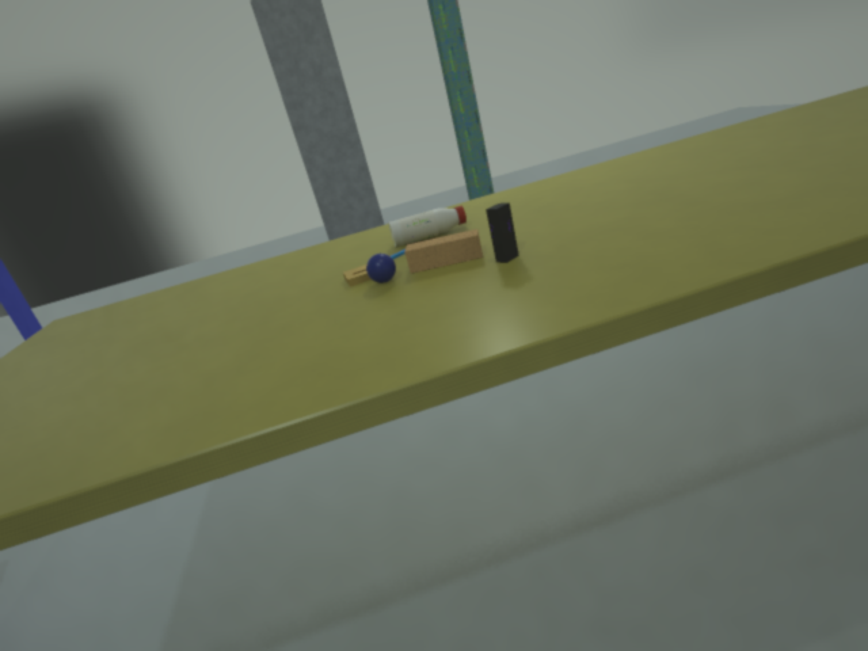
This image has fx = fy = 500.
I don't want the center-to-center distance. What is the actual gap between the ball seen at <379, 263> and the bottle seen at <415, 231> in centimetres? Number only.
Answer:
13.7
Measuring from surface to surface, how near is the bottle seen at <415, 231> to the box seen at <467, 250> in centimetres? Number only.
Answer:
11.7
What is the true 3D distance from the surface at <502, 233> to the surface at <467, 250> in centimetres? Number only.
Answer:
6.9
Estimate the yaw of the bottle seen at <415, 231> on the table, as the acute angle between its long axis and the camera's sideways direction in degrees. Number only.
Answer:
13
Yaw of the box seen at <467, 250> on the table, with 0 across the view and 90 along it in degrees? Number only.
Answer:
2
